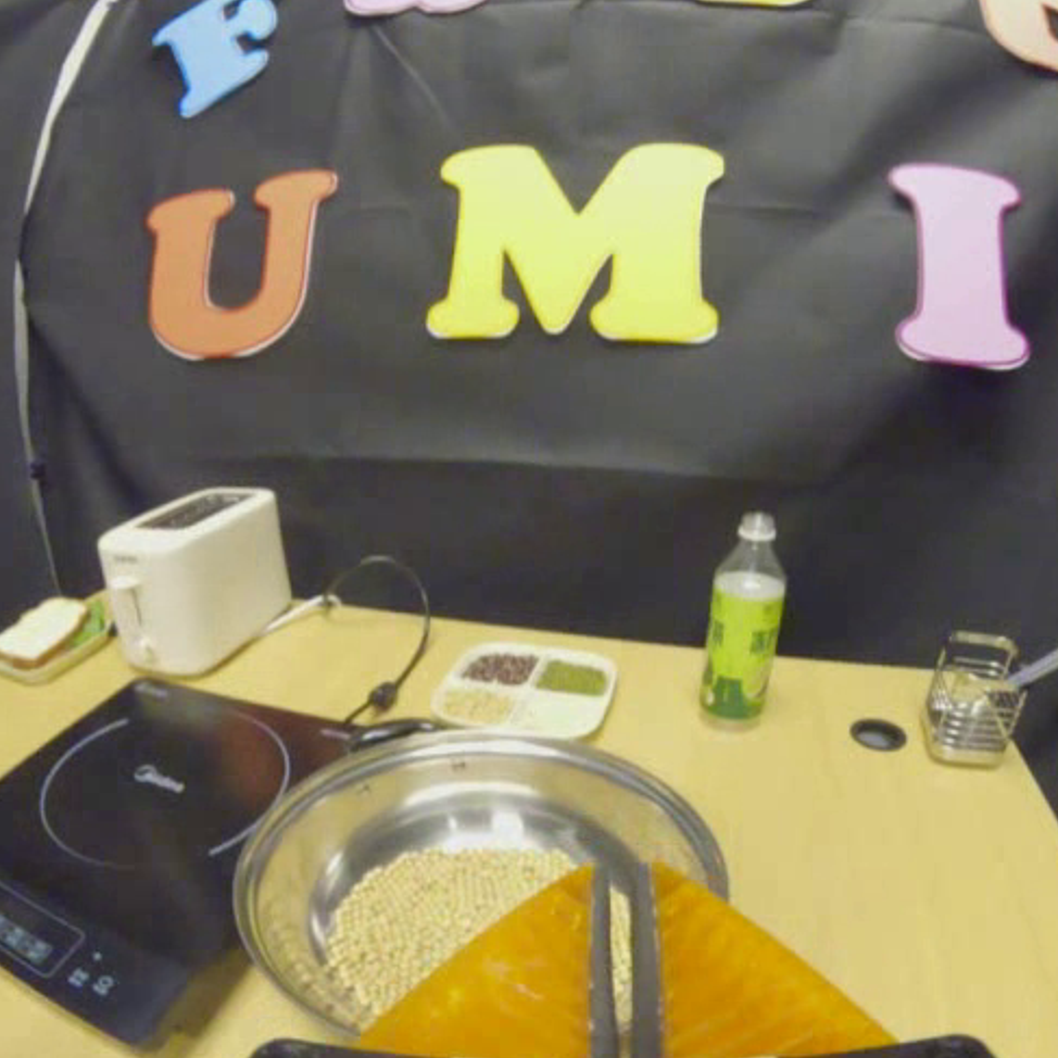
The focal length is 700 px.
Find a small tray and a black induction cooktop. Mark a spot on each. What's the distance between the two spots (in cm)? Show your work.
Small tray: at (492, 696), depth ≈ 64.2 cm
Black induction cooktop: at (77, 870), depth ≈ 30.7 cm
Offset across the image ≈ 23.5 cm
Depth offset = 64.2 − 30.7 = 33.5 cm
Straight-line distance = √(offset across the image² + depth offset²) = √(23.5² + 33.5²) = 40.9 cm
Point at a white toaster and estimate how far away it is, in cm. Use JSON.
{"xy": [194, 559], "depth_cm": 60.4}
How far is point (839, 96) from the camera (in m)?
0.612
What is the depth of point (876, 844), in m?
0.469
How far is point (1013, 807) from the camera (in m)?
0.493
